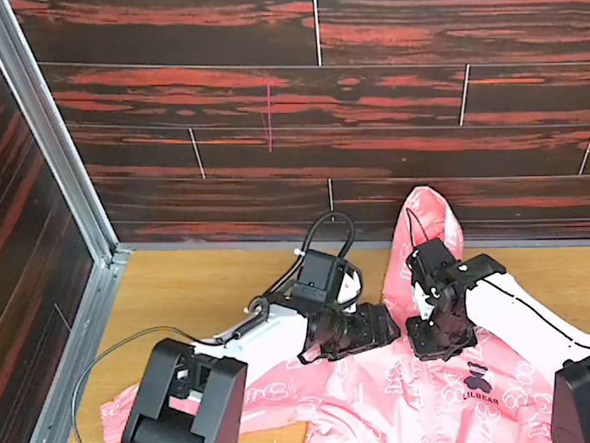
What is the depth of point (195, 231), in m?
1.247
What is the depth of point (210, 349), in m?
0.611
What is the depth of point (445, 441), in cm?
94.6
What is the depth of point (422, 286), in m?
0.888
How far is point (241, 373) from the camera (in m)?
0.584
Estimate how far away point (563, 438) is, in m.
0.669
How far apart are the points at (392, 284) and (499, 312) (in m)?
0.413
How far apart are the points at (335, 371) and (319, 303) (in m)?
0.205
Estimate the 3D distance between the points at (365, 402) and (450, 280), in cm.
29.3
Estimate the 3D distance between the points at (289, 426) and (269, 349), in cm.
31.8
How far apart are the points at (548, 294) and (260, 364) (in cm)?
65.5
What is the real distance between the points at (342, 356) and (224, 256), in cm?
40.3
